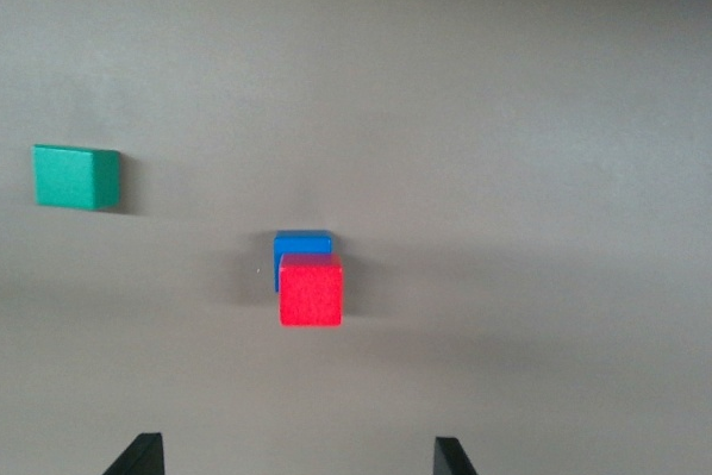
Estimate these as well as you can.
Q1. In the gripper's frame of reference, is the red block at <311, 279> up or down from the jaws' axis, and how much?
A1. Up: 40 millimeters

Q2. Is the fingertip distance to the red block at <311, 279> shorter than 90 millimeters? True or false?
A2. False

